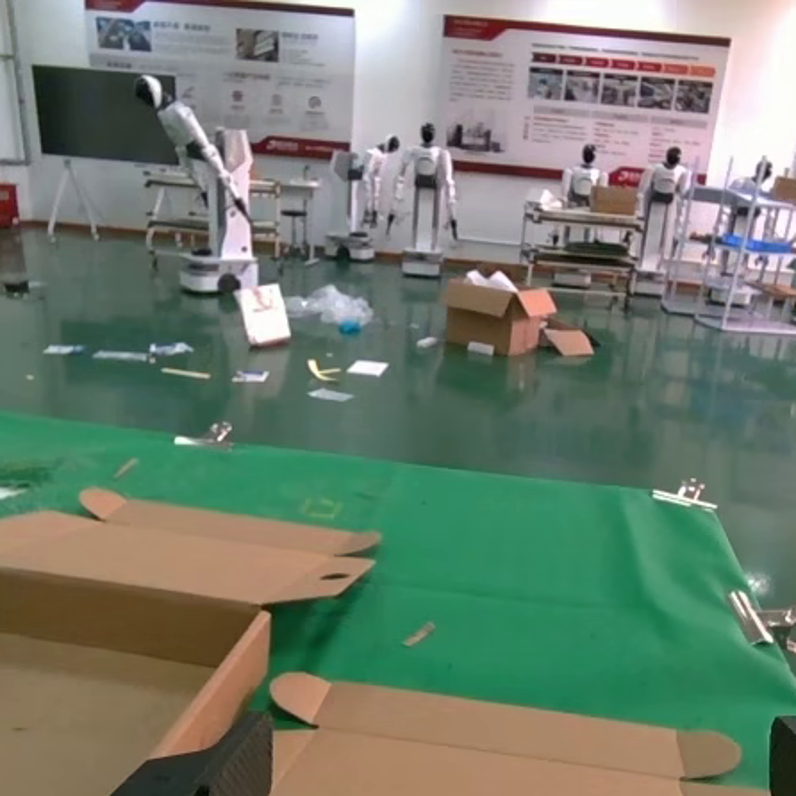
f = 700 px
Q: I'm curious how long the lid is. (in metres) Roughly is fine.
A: 0.30 m
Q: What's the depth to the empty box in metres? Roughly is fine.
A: 0.45 m
